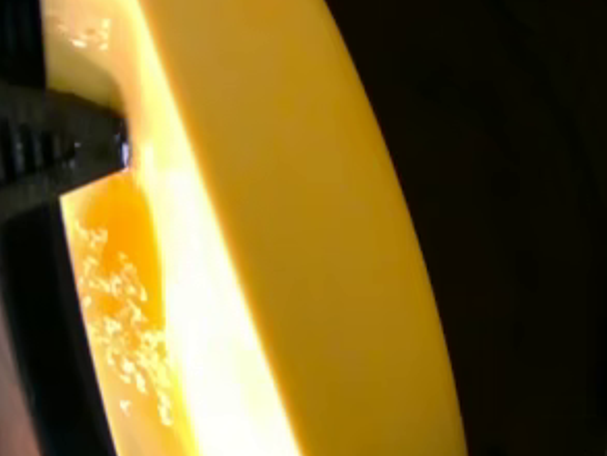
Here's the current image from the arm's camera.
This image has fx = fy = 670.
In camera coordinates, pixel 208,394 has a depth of 0.184 m.
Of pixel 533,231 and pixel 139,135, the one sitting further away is pixel 139,135.
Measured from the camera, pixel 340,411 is 0.063 m away.
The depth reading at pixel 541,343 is 0.113 m.
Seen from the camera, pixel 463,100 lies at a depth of 0.118 m.
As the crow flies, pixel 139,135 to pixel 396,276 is 0.128 m.
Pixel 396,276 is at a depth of 0.068 m.
